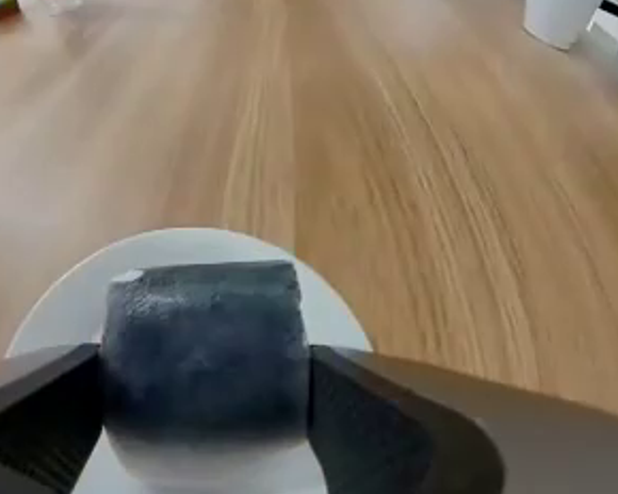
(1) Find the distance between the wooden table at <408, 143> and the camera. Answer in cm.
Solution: 21.5 centimetres
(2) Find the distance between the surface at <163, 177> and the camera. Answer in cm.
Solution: 17.0 centimetres
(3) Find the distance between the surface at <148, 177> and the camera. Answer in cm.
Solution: 16.9 centimetres
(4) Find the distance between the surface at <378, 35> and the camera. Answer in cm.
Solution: 30.2 centimetres
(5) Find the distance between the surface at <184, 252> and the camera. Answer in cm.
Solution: 13.9 centimetres
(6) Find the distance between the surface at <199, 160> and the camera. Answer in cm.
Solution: 18.1 centimetres
